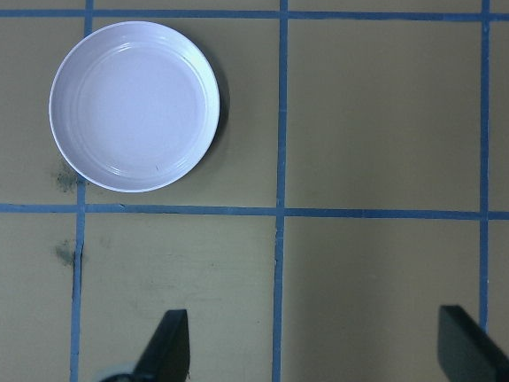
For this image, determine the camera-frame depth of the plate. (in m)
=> Maybe 0.491 meters.
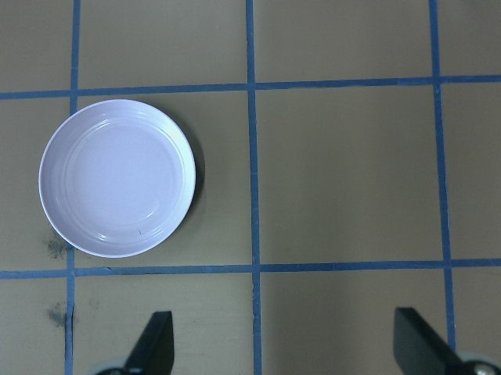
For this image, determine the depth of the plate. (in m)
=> Maybe 0.471 meters.
